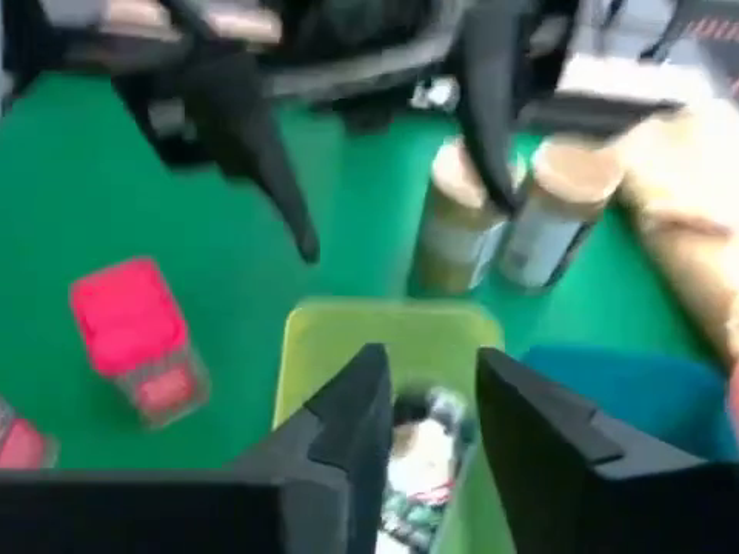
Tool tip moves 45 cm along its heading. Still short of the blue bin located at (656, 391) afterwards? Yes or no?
no
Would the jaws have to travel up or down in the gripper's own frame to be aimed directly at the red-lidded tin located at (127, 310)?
down
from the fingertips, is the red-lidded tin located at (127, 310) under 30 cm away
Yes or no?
yes
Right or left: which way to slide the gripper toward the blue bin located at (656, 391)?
right
